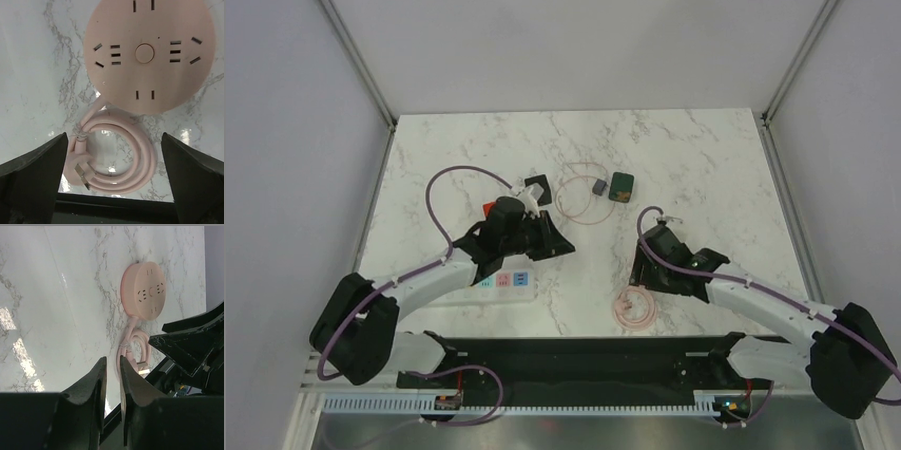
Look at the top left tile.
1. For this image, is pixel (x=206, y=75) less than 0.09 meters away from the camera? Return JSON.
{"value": false}
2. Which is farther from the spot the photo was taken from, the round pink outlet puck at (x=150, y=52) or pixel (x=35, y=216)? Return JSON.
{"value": "round pink outlet puck at (x=150, y=52)"}
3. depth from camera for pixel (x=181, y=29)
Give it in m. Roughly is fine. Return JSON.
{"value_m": 0.13}
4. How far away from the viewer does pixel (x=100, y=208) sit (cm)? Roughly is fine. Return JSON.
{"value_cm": 26}
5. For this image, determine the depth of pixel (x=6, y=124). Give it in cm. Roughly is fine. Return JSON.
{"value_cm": 24}
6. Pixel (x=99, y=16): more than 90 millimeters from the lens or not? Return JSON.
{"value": true}
